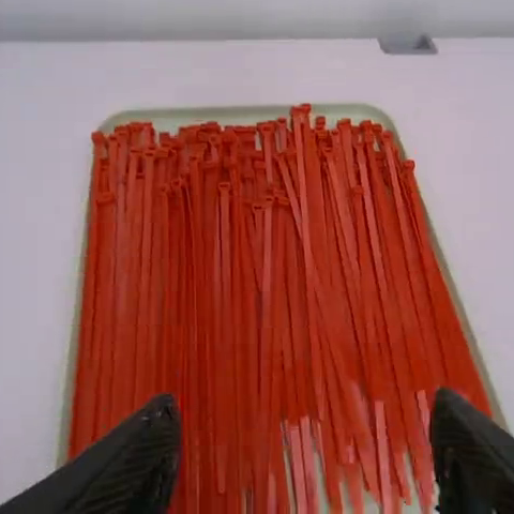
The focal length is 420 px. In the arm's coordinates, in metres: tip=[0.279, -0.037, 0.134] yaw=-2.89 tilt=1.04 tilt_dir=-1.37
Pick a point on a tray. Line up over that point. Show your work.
Tray: at (155, 117)
Where the gripper would land: (280, 484)
Gap right in the picture ≈ -0.120 m
Gap up in the picture ≈ 0.288 m
Picture right, in the arm's axes = (cos(yaw), sin(yaw)) = (cos(-2.89), sin(-2.89)) = (-0.969, -0.249)
Picture up, in the arm's axes = (-sin(yaw), cos(yaw)) = (0.249, -0.969)
Move = gap right · picture right + gap up · picture up = -0.120 · (-0.969, -0.249) + 0.288 · (0.249, -0.969) = (0.188, -0.249) m
New position = tip + move = (0.279, -0.037) + (0.188, -0.249) = (0.467, -0.286) m
Length of the move = √(0.188² + (-0.249)²) = 0.312 m
Lined up before moving (within 0.02 m)? 0.312 ≥ 0.02, so no
